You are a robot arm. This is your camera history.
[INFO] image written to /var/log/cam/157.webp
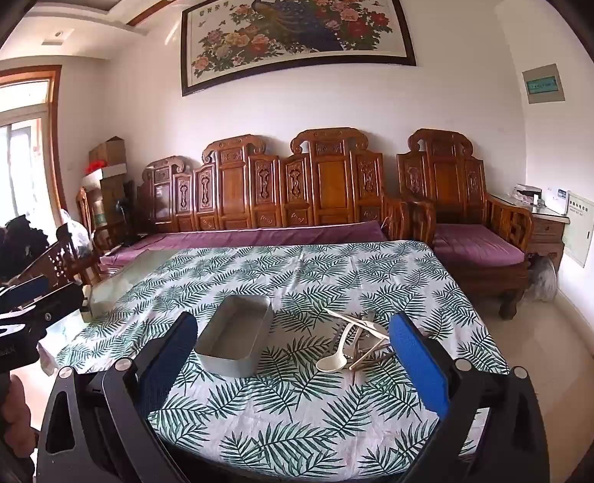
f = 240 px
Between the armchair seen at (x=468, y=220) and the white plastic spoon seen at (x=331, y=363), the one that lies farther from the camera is the armchair.
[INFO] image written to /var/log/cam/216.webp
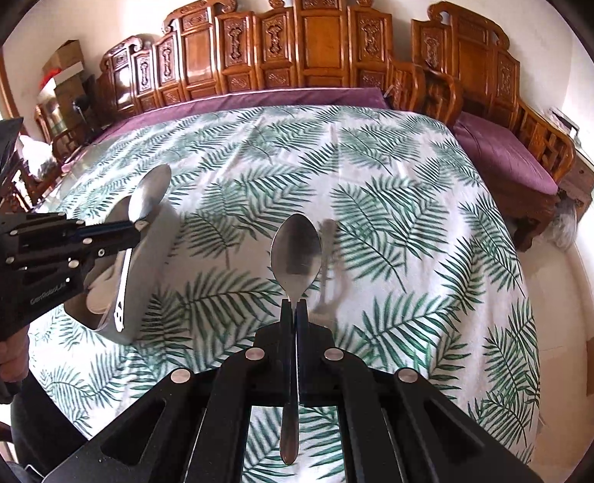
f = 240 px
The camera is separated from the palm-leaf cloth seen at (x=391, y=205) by thirty-two centimetres.
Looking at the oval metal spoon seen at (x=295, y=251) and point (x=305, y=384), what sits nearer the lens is point (x=305, y=384).
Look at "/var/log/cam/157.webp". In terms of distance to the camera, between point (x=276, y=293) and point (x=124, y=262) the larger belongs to point (x=124, y=262).
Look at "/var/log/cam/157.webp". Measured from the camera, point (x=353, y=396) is thirty-three centimetres away.
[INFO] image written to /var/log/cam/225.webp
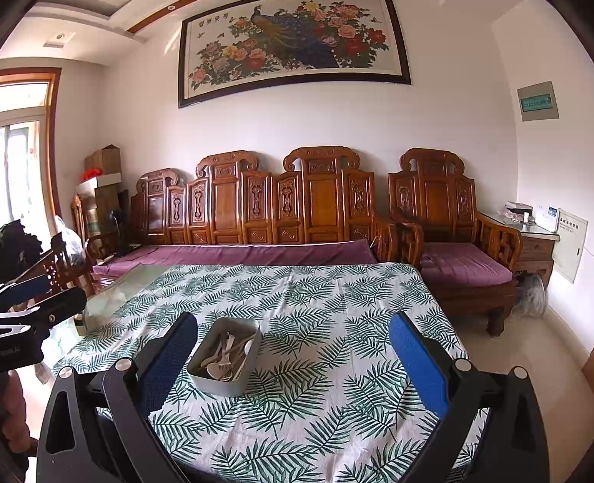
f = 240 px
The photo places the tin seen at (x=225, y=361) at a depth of forty-six centimetres.
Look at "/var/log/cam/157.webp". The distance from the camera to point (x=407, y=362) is nine centimetres.
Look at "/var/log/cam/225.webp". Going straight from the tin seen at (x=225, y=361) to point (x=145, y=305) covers forty-six centimetres.
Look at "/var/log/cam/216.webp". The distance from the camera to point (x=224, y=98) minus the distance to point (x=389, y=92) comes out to sixteen centimetres.
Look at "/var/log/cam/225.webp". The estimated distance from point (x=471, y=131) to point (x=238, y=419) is two hundred nine centimetres.
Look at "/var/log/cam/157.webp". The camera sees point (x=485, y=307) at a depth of one hundred centimetres.
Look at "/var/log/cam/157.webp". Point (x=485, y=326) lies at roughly forty centimetres from the camera.
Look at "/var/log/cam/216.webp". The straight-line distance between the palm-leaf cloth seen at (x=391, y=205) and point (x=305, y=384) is thirty centimetres.
